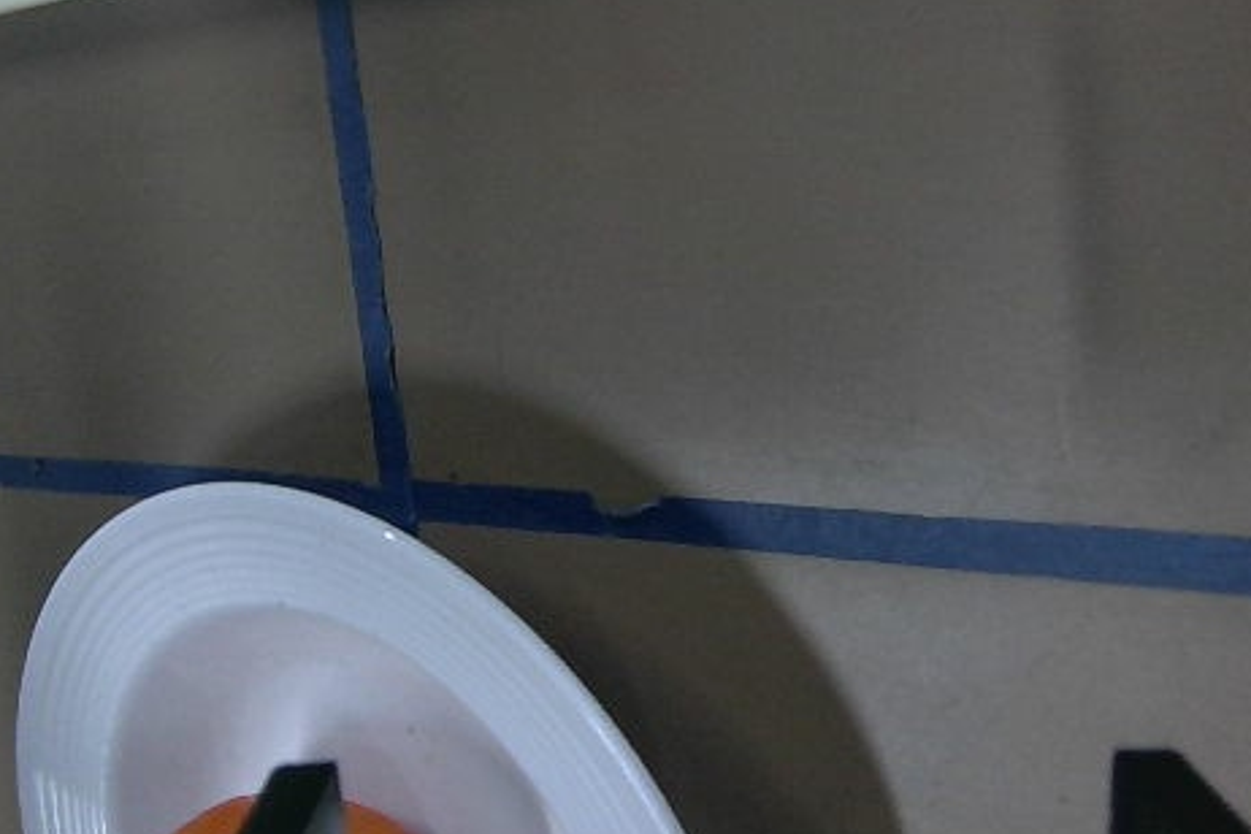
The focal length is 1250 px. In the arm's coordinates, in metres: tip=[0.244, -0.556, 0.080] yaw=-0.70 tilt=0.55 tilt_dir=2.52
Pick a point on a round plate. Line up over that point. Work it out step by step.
Round plate: pixel (236, 629)
Going straight down, the gripper lands at: (927, 597)
Offset right in the picture ≈ -0.158 m
Offset up in the picture ≈ -0.027 m
Picture right, in the arm's axes = (cos(yaw), sin(yaw)) = (cos(-0.70), sin(-0.70)) = (0.765, -0.644)
Picture up, in the arm's axes = (-sin(yaw), cos(yaw)) = (0.644, 0.765)
Move = offset right · picture right + offset up · picture up = -0.158 · (0.765, -0.644) + (-0.027) · (0.644, 0.765) = (-0.138, 0.081) m
Goal = tip + move = (0.244, -0.556) + (-0.138, 0.081) = (0.106, -0.475) m
Distance to move = √((-0.138)² + 0.081²) = 0.160 m
Lined up before moving (within 0.02 m)? 0.160 ≥ 0.02, so no
